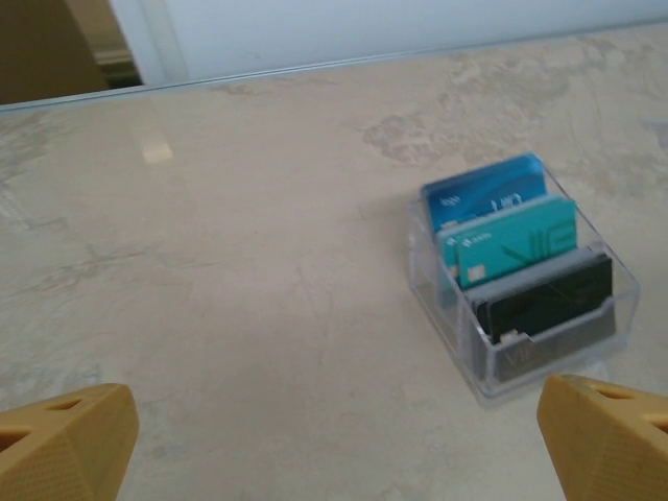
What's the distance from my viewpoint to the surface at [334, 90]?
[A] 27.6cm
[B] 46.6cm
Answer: B
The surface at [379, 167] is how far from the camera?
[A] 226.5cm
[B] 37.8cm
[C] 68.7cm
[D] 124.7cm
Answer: B
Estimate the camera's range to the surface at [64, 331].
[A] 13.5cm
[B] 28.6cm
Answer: B
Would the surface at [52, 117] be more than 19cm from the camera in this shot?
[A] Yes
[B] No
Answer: A
